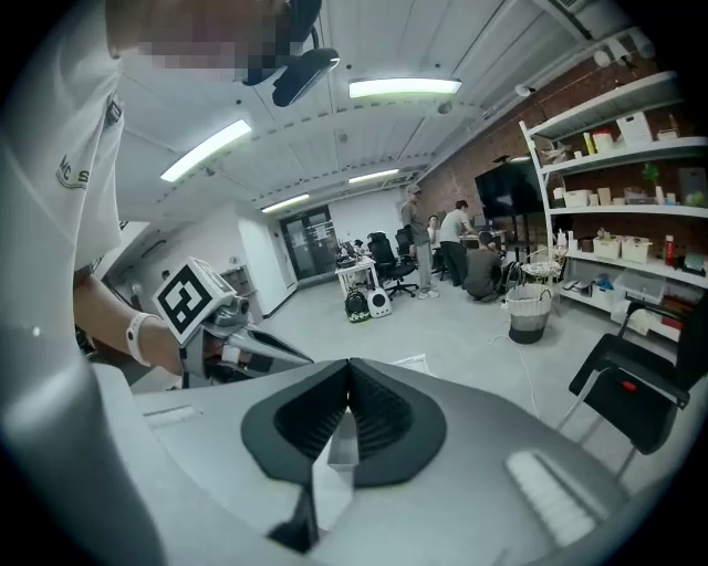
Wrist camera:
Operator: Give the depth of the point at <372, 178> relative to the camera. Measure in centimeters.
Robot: 406.2 cm
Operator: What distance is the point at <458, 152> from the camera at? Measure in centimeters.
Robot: 261.9 cm
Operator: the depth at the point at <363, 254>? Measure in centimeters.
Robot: 339.9 cm
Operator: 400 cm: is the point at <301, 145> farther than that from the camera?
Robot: no
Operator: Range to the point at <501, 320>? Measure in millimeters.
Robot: 1370 mm
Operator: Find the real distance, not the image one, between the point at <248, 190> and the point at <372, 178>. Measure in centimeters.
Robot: 303.3 cm
